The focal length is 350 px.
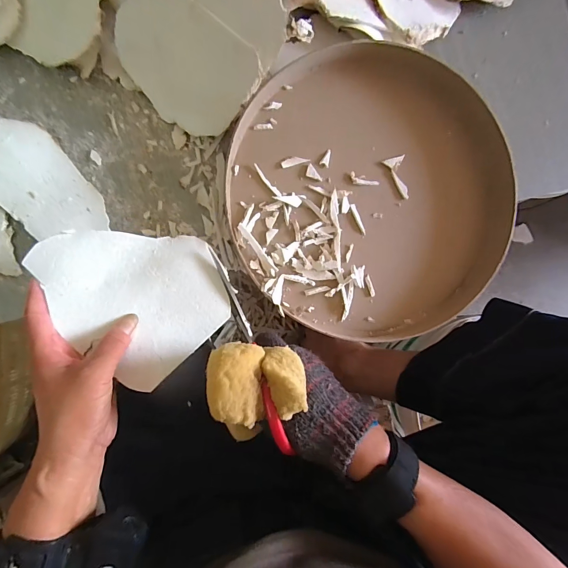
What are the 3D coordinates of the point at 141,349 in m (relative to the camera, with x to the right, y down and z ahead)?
(-0.122, 0.056, 0.301)

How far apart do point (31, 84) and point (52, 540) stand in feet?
1.402

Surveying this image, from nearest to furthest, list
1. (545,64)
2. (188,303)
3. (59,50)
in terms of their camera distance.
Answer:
(188,303)
(59,50)
(545,64)

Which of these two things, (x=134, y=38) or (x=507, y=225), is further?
(x=507, y=225)

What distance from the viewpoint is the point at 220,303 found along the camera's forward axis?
1.048 feet

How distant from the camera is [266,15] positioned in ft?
0.988

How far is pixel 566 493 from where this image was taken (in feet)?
1.036

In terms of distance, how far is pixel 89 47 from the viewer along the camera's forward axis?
0.348 metres

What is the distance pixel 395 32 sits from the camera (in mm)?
378

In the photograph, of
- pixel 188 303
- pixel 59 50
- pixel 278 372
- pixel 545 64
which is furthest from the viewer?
pixel 545 64

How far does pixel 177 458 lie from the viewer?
0.387 m

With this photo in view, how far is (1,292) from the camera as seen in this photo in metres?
0.365

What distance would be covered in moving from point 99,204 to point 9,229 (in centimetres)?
9.3

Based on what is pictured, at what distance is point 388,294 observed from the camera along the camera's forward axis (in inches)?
15.81

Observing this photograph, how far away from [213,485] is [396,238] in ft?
1.089

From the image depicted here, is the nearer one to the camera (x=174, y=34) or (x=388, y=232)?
(x=174, y=34)

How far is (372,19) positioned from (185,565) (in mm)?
568

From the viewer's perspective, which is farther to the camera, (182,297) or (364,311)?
(364,311)

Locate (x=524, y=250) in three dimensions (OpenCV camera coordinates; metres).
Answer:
(0.649, -0.090, 0.952)

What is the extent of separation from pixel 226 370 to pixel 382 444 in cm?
13.8

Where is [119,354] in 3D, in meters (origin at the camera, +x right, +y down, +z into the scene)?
(-0.130, 0.055, 0.278)

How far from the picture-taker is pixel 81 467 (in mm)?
254

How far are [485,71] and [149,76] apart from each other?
0.391 metres
